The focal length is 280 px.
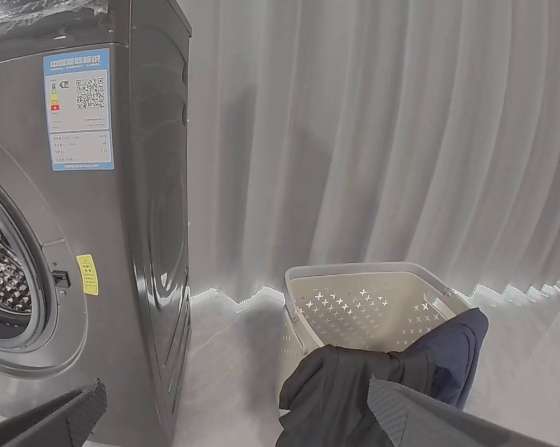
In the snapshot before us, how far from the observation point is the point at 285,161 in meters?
0.878

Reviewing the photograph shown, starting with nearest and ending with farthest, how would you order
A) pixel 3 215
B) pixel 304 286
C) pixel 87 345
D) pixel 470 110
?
pixel 3 215, pixel 87 345, pixel 304 286, pixel 470 110

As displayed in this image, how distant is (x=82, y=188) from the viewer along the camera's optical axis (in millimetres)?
229

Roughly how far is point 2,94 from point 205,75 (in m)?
0.600

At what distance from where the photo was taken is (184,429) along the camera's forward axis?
0.520 meters

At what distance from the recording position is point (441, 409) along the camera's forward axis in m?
0.067

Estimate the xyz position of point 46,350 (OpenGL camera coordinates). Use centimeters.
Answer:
(-35.0, -19.2, -30.9)

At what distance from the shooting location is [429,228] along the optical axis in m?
0.980

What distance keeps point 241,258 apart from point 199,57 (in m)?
0.611

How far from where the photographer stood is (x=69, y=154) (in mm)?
214

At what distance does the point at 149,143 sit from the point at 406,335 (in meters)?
0.727

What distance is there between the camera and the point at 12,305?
1.221 feet

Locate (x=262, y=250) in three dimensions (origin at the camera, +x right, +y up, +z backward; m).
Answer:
(-0.060, -0.093, -0.963)

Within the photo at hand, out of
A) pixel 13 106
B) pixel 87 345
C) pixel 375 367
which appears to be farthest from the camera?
pixel 375 367

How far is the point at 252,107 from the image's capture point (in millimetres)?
717

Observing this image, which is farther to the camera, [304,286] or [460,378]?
[304,286]

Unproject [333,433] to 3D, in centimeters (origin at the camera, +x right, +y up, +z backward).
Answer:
(10.0, -33.9, -38.9)

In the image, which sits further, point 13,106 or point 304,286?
point 304,286

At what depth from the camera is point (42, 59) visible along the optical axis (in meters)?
0.175

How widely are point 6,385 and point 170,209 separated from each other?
19.20 inches

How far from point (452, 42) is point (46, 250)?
1.115 meters

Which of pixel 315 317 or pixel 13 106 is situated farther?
pixel 315 317

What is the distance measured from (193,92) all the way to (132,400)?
2.388 ft
